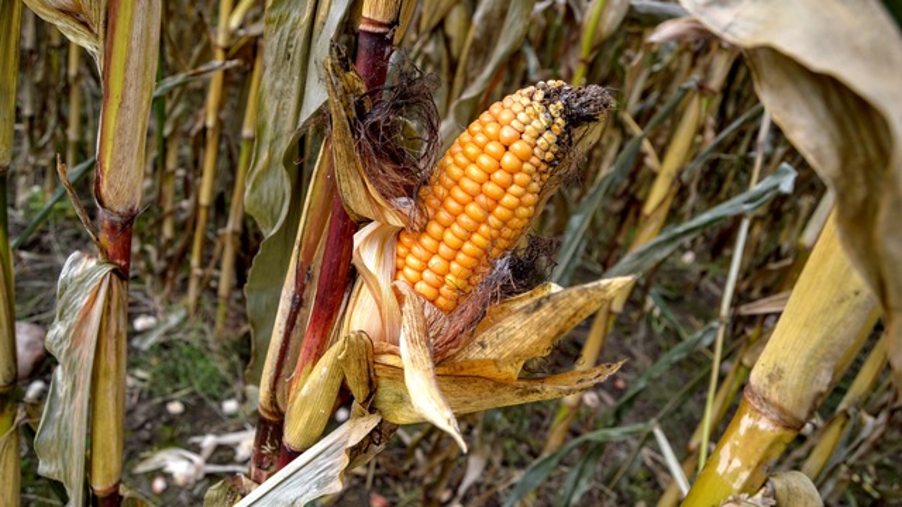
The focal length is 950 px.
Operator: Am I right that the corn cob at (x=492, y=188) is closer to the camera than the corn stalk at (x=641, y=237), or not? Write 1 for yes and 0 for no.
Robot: 1
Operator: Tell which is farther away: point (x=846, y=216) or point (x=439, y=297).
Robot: point (x=439, y=297)
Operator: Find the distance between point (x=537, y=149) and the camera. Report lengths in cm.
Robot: around 40.7 cm
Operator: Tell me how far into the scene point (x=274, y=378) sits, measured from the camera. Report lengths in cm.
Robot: around 45.9 cm
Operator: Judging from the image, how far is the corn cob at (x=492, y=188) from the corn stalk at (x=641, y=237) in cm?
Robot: around 43.2 cm
